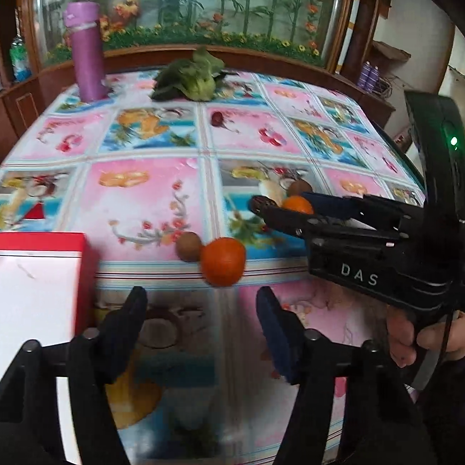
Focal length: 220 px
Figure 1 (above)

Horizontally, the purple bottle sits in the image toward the left.
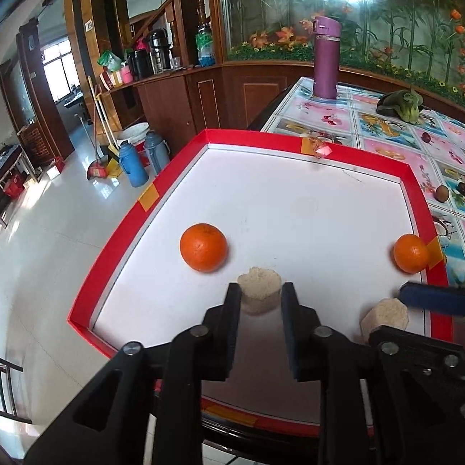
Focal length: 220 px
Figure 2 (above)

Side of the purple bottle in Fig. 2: right.
